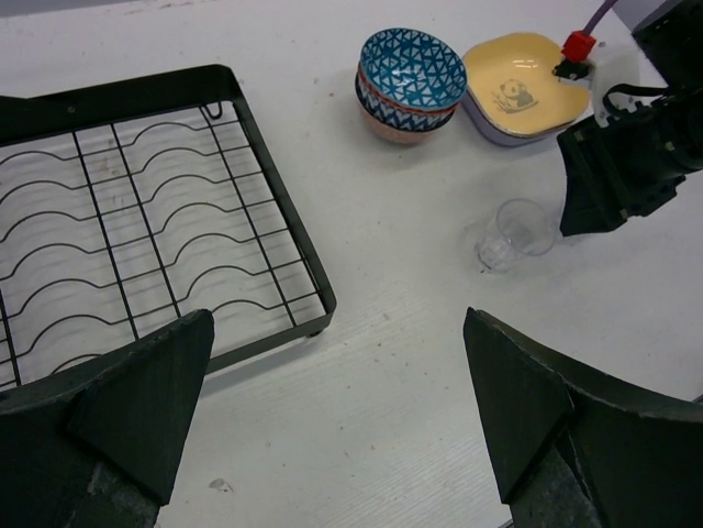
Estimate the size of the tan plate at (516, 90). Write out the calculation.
Real size ≈ 13.7 cm
Opposite edges: (499, 38), (550, 129)
Apparent size = √((550 - 499)² + (129 - 38)²) = 104 px
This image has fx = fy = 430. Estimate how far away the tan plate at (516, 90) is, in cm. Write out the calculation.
Distance = focal length · real size / apparent size = 430 · 13.7 / 104 = 56.6 cm
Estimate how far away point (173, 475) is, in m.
0.116
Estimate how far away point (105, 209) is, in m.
0.395
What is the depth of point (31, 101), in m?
0.378
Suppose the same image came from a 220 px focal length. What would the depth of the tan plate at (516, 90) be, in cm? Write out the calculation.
Distance = focal length · real size / apparent size = 220 · 13.7 / 104 = 29.0 cm
